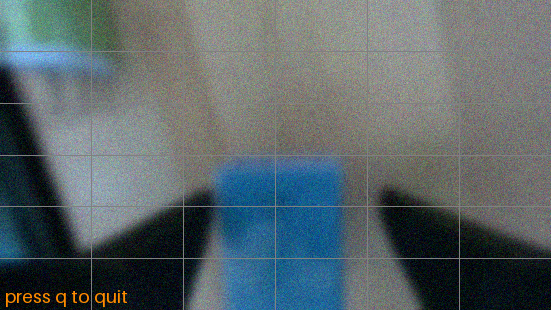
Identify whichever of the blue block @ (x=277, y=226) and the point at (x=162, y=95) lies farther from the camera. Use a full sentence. Checking the blue block @ (x=277, y=226) against the point at (x=162, y=95), the farther from the camera turns out to be the point at (x=162, y=95).
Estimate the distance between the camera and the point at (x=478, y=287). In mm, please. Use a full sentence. The image puts the point at (x=478, y=287) at a depth of 63 mm.
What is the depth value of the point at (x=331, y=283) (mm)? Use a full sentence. The depth of the point at (x=331, y=283) is 97 mm.
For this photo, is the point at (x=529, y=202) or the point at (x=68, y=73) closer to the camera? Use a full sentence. Comparing how far the point at (x=529, y=202) and the point at (x=68, y=73) are from the camera, the nearer is the point at (x=529, y=202).
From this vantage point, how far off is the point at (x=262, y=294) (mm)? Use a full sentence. Along the camera's viewing axis, the point at (x=262, y=294) is 102 mm out.
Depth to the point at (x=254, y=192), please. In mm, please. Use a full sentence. The range from the camera to the point at (x=254, y=192) is 96 mm.
